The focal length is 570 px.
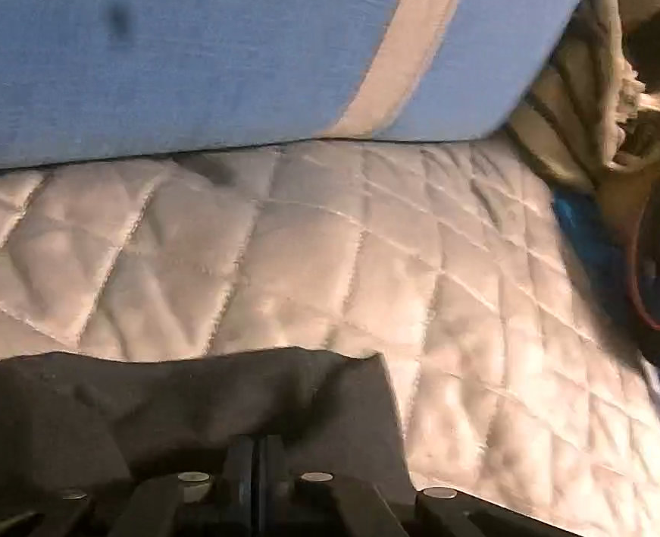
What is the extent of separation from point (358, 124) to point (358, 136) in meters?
0.01

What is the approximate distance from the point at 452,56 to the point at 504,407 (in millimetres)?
171

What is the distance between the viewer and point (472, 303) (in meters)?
0.25

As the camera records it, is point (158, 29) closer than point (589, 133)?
Yes

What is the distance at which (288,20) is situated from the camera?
0.20 meters

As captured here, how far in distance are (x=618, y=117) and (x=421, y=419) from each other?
10.72 inches

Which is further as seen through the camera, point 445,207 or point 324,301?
point 445,207

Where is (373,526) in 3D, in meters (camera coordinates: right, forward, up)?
(0.007, 0.079, -0.038)

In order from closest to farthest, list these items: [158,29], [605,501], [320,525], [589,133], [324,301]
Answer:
[320,525]
[158,29]
[324,301]
[605,501]
[589,133]

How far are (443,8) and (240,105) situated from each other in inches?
4.29

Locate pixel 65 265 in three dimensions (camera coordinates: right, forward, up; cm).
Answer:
(-8.5, 17.0, 0.2)

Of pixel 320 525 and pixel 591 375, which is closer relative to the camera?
pixel 320 525

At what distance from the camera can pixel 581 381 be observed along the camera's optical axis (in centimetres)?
28.2

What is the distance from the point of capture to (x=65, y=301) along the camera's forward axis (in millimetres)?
163

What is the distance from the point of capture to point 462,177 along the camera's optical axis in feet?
1.08

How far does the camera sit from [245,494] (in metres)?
0.10

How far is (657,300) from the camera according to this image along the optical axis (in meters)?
0.34

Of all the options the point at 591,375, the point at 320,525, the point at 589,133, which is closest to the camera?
the point at 320,525

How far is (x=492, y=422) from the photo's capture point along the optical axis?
0.22m

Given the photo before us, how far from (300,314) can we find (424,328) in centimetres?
5.5

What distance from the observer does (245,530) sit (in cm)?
8.8

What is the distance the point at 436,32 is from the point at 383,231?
0.10 m

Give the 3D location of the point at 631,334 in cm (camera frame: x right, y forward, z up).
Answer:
(20.3, 33.8, -3.8)
